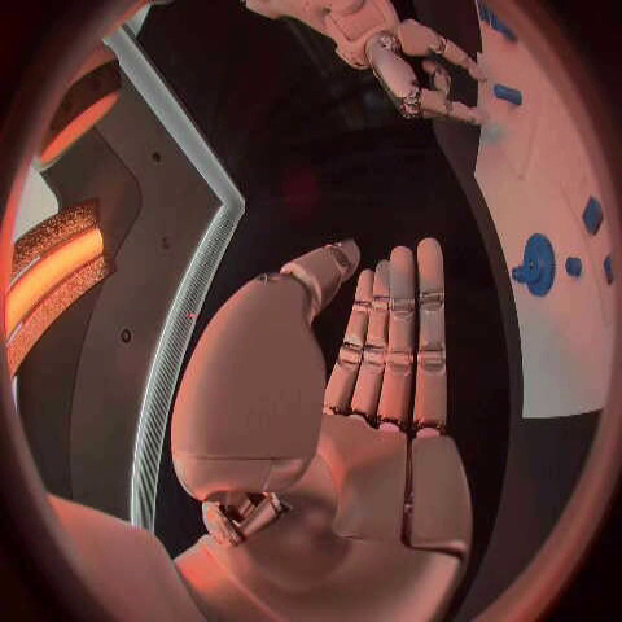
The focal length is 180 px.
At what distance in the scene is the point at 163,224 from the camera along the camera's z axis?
3.362ft

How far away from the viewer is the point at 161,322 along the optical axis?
1.038 metres

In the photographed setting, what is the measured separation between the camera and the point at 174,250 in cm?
111.6

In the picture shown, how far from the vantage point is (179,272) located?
1.162 metres

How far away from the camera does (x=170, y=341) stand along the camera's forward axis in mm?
1073

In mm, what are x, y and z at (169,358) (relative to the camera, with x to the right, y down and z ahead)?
(-1090, 281, 1050)

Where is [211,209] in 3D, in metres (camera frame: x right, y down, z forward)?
(-0.955, -0.778, 1.395)

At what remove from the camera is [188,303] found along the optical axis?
1177mm

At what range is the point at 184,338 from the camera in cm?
112.7

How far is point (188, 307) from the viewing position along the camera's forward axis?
117.3 centimetres

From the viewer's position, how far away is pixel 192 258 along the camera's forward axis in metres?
1.258

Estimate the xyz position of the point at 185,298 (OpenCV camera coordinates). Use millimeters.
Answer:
(-1000, -84, 1172)

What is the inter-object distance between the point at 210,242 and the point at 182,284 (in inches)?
14.84

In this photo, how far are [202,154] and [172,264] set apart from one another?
94.0cm
